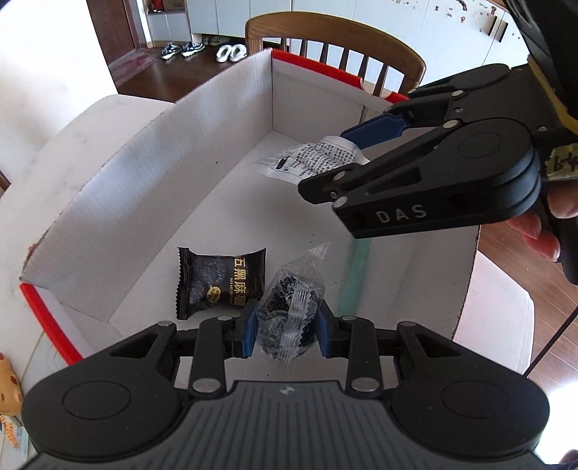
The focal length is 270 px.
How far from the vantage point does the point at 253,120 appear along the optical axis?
255 mm

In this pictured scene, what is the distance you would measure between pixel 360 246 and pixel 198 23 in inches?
96.04

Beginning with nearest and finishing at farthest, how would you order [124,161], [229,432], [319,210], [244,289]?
[229,432] → [124,161] → [244,289] → [319,210]

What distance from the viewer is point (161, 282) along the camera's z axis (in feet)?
0.686

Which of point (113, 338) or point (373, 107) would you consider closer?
point (113, 338)

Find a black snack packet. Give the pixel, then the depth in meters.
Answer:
[220,280], 0.190 meters

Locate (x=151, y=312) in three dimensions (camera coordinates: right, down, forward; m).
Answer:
(-0.110, 0.059, 0.197)

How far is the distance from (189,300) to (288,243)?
0.095 meters

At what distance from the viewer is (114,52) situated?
186.3 centimetres

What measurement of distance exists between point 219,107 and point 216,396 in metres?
0.214

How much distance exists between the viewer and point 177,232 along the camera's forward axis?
231 millimetres

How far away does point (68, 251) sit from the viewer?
0.133m

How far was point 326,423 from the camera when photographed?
47mm

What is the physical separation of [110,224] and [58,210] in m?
0.171

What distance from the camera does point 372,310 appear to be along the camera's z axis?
20.4 cm

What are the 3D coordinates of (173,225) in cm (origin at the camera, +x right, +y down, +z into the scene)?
(-9.9, -1.3, 22.7)

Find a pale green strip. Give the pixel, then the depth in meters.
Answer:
(352, 279), 0.213 meters

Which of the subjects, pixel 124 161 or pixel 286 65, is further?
pixel 286 65

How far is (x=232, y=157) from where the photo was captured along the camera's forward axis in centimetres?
25.9
